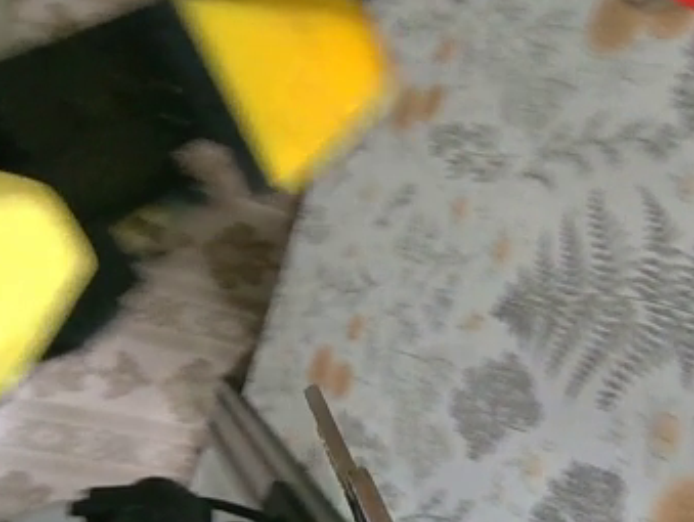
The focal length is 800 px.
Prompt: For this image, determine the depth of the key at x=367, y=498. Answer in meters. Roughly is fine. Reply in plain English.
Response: The depth of the key at x=367, y=498 is 0.09 meters.

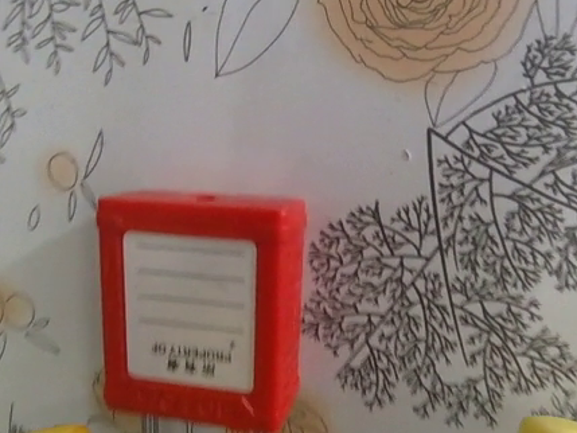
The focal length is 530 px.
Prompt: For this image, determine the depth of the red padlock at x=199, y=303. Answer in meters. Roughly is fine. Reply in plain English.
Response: The depth of the red padlock at x=199, y=303 is 0.10 meters.

